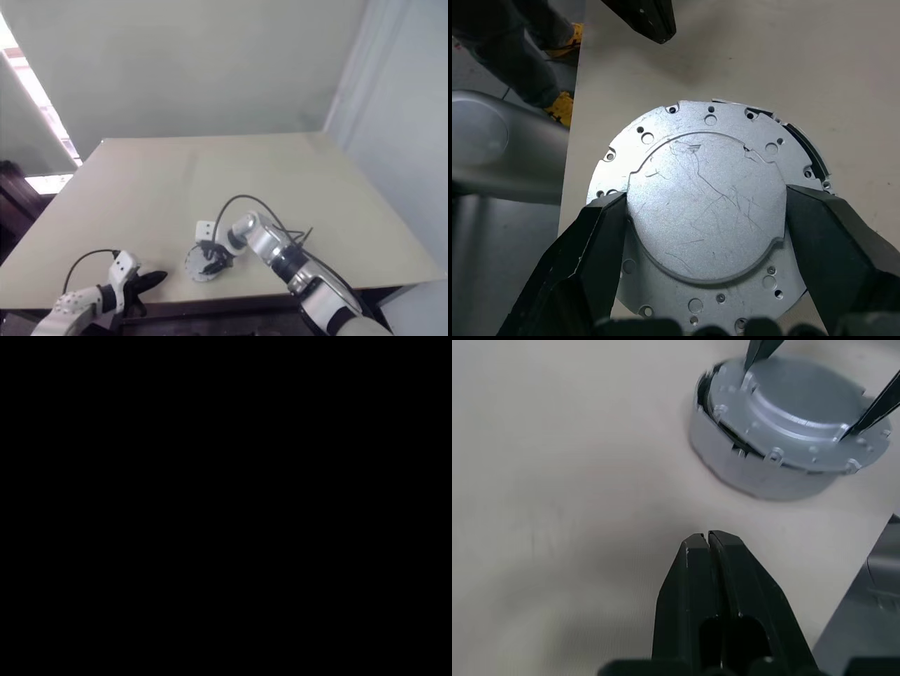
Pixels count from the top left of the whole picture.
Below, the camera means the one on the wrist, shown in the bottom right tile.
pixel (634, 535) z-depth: 122 millimetres
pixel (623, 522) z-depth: 125 millimetres
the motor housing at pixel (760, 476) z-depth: 129 millimetres
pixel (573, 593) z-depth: 106 millimetres
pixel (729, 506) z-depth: 140 millimetres
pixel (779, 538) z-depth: 134 millimetres
